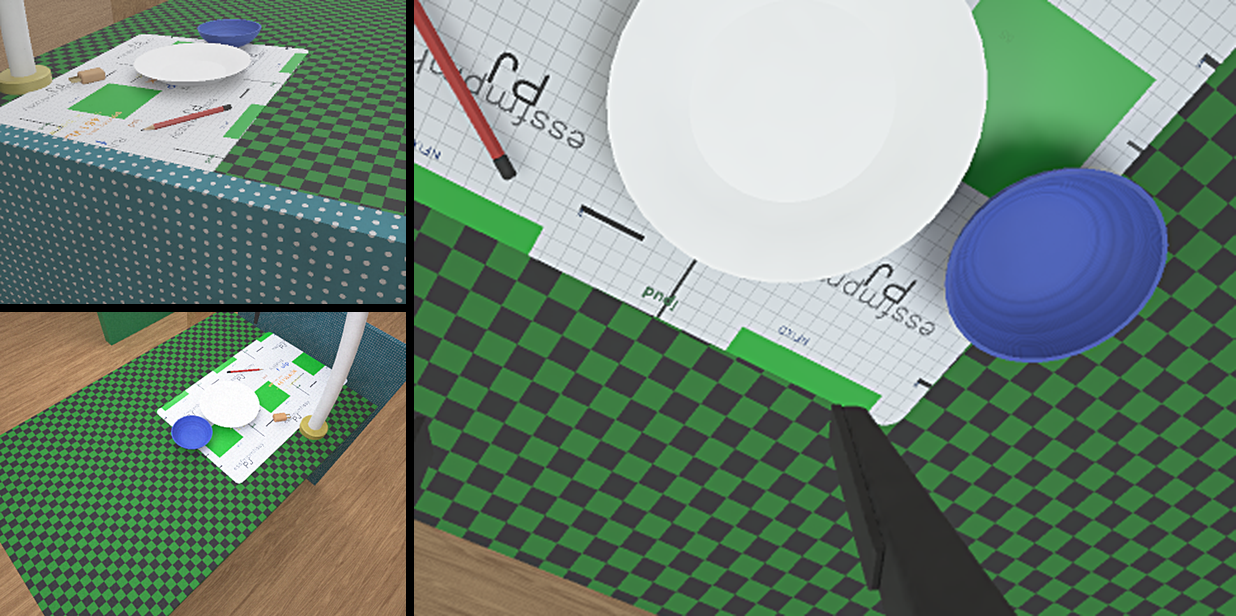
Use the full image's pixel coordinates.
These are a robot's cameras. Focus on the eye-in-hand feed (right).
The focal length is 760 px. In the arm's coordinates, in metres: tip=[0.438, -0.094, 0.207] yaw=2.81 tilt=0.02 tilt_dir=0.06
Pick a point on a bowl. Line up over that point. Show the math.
Bowl: at (1055, 265)
Spot straight below the gripper: (669, 54)
Error right in the picture: about 0.240 m
Error up in the picture: about -0.136 m
Picture right, in the arm's axes = (cos(yaw), sin(yaw)) = (cos(2.81), sin(2.81)) = (-0.946, 0.326)
Picture up, in the arm's axes = (-sin(yaw), cos(yaw)) = (-0.326, -0.946)
Move = error right * picture right + error up * picture up = 0.240 * (-0.946, 0.326) + (-0.136) * (-0.326, -0.946) = (-0.183, 0.207) m
Target = tip + move = (0.438, -0.094) + (-0.183, 0.207) = (0.255, 0.113) m
Length of the move = sqrt((-0.183)^2 + 0.207^2) = 0.276 m
Lined up to begin with (within 0.02 m)? 0.276 >= 0.02, so no
